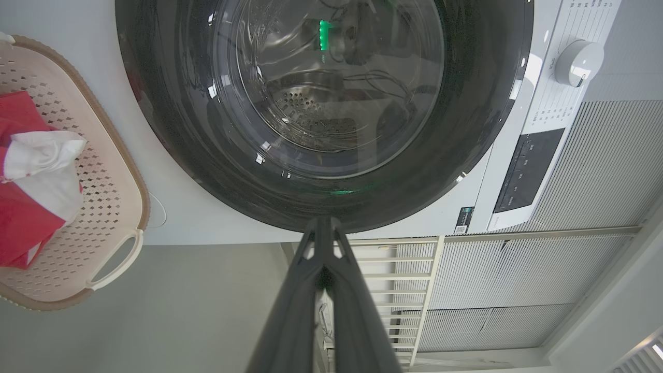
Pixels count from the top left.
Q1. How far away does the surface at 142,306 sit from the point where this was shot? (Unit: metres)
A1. 0.574 m.

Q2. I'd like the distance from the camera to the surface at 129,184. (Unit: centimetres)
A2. 40.7 cm.

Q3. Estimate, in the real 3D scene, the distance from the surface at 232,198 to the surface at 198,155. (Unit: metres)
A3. 0.080 m.

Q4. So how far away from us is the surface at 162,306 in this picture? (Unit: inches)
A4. 25.3 in.

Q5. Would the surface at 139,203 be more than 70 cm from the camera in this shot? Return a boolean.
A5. False

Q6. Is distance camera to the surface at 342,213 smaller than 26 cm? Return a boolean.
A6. False

